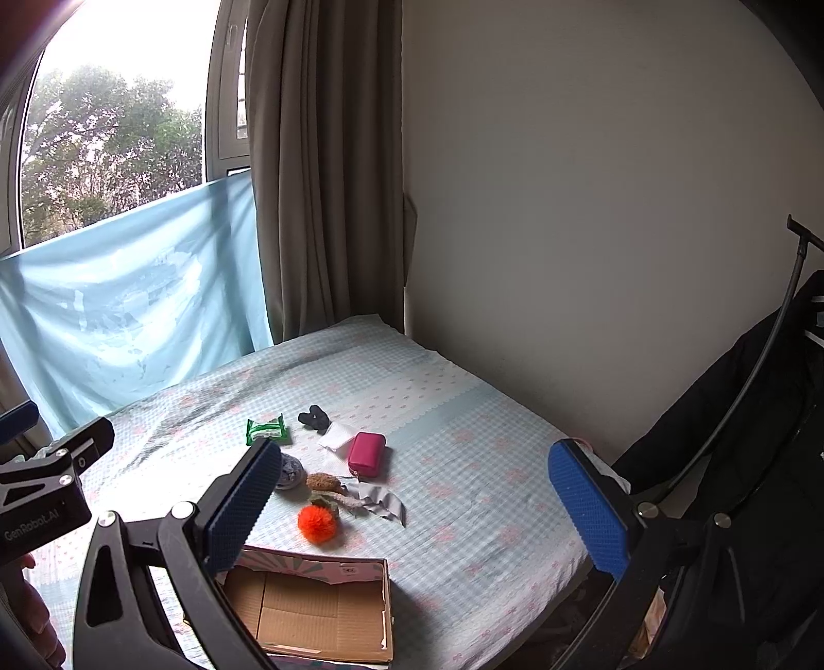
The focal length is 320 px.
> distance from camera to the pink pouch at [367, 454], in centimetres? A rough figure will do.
Roughly 63 cm
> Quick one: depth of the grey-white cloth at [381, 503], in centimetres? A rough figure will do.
Roughly 57 cm
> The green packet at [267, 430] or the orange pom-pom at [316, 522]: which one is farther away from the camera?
The green packet
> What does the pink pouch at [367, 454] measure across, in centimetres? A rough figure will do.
Roughly 7 cm
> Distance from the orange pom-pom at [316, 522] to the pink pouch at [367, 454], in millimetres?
Roughly 189 mm
